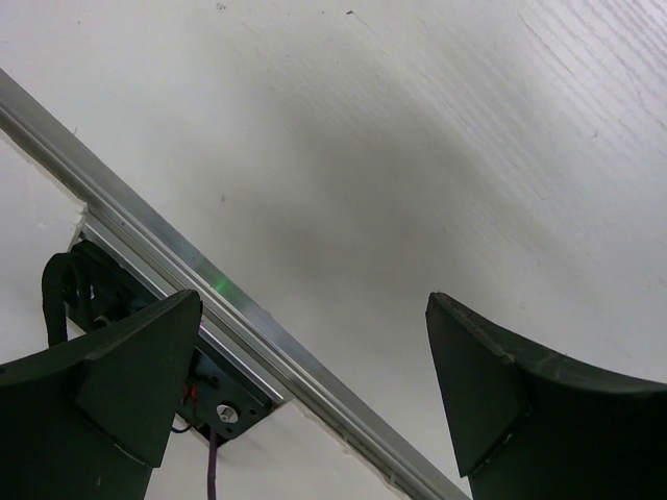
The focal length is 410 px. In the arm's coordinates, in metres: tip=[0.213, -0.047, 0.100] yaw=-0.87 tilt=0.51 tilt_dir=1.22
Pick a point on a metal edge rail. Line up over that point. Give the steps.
Metal edge rail: pixel (121, 210)
Where the gripper would land: (362, 214)
Gap right in the picture ≈ -0.178 m
Gap up in the picture ≈ -0.019 m
Picture right, in the arm's axes = (cos(yaw), sin(yaw)) = (cos(-0.87), sin(-0.87)) = (0.645, -0.764)
Picture up, in the arm's axes = (-sin(yaw), cos(yaw)) = (0.764, 0.645)
Move = gap right * picture right + gap up * picture up = -0.178 * (0.645, -0.764) + (-0.019) * (0.764, 0.645) = (-0.129, 0.124) m
Target = tip + move = (0.213, -0.047) + (-0.129, 0.124) = (0.084, 0.077) m
Distance to move = sqrt((-0.129)^2 + 0.124^2) = 0.179 m
Already lined up (within 0.02 m)? 0.179 >= 0.02, so no
